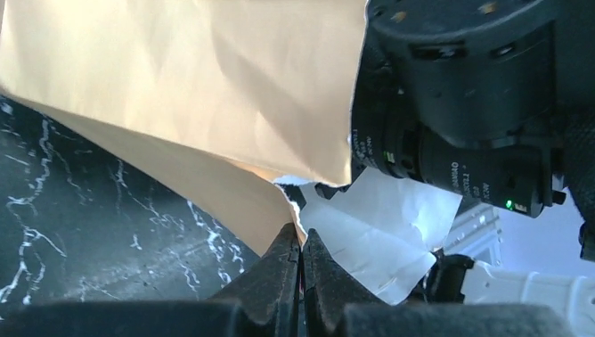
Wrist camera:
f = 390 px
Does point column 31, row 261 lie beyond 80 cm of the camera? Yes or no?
No
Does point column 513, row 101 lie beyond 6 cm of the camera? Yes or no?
Yes
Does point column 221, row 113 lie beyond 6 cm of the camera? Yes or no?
Yes
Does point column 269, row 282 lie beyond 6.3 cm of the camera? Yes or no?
Yes
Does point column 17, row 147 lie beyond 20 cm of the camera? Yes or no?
Yes
